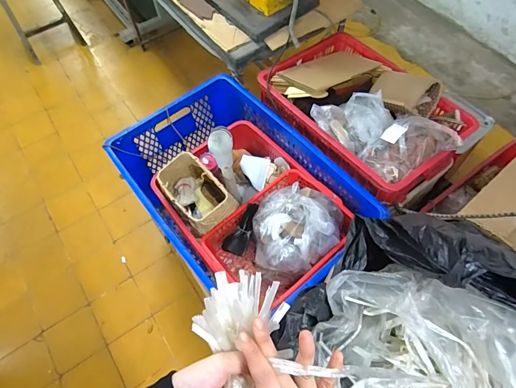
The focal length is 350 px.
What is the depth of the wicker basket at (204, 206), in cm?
113.3
